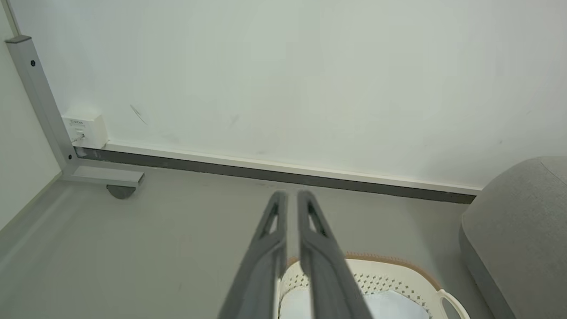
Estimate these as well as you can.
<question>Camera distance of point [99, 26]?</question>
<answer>roughly 61.1 cm</answer>
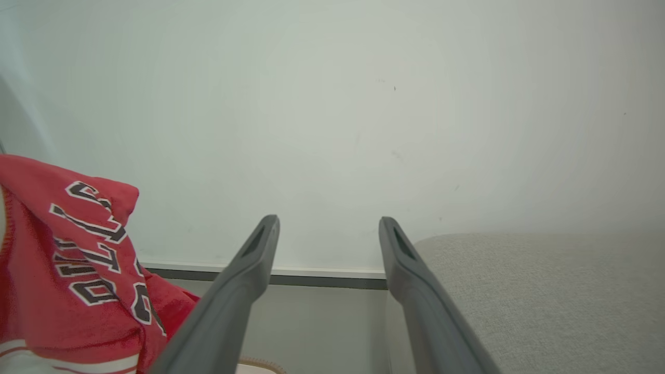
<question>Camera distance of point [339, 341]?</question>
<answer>roughly 65.7 cm</answer>
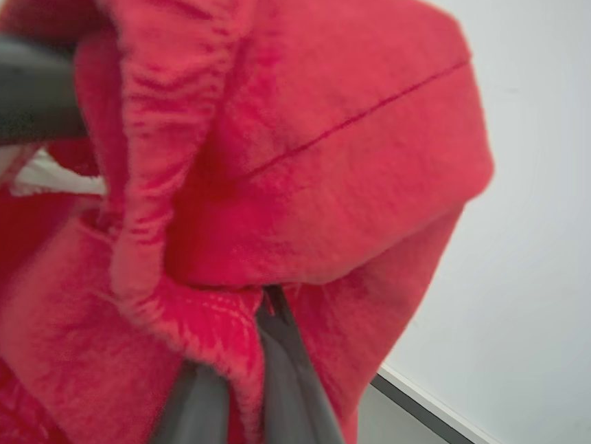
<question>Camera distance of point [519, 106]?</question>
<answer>roughly 51.1 cm</answer>
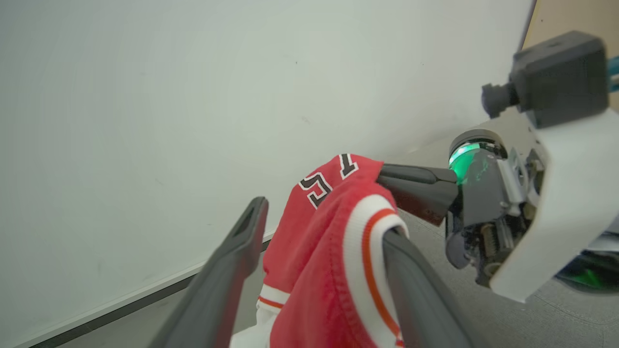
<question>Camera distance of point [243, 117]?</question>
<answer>roughly 61.5 cm</answer>
